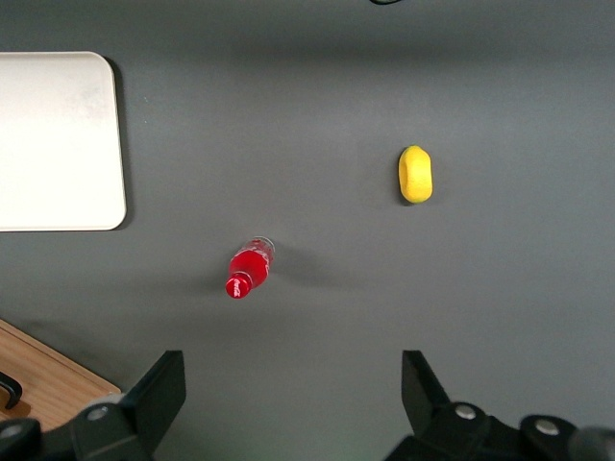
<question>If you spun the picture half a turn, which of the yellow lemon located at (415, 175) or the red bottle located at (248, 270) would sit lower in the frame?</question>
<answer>The yellow lemon.</answer>
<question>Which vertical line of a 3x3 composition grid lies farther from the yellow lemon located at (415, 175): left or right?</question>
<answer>Left.</answer>
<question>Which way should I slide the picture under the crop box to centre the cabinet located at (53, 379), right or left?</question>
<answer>Right.</answer>
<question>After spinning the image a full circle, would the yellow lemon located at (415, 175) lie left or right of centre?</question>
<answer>Right.</answer>
